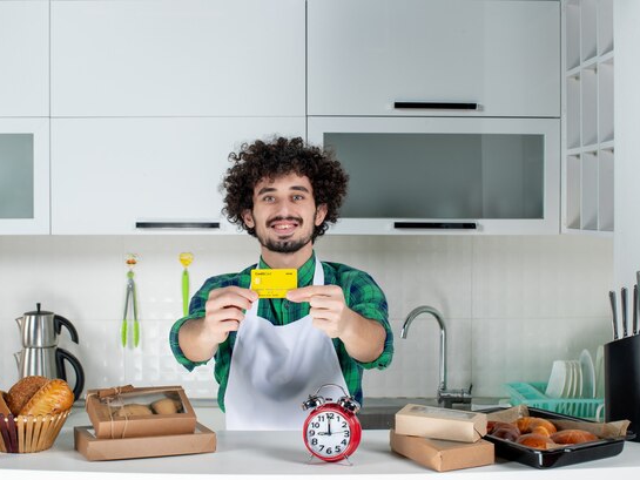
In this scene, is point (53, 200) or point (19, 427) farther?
point (53, 200)

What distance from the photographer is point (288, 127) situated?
9.01ft

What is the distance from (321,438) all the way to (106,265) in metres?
1.70

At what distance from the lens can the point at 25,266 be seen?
3126 mm

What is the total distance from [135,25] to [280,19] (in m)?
0.43

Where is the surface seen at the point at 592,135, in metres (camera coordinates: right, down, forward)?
(0.78, -0.30, 2.67)

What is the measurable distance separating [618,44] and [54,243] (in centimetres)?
190

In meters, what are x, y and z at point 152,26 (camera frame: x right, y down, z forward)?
(-0.50, -0.64, 2.74)

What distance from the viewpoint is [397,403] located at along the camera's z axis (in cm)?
309

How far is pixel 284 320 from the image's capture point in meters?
2.32

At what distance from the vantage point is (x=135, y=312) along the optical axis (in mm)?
3123

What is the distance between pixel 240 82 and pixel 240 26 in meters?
0.17

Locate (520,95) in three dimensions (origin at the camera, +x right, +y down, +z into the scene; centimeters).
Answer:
(61, -44, 281)

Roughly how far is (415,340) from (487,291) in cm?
30

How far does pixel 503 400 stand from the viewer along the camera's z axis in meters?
3.10

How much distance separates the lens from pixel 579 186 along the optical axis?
280cm

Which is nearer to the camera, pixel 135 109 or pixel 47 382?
pixel 47 382

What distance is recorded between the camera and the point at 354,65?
2.76m

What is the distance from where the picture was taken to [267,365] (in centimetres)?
230

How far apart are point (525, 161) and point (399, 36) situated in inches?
21.4

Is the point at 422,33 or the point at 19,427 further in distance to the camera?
the point at 422,33
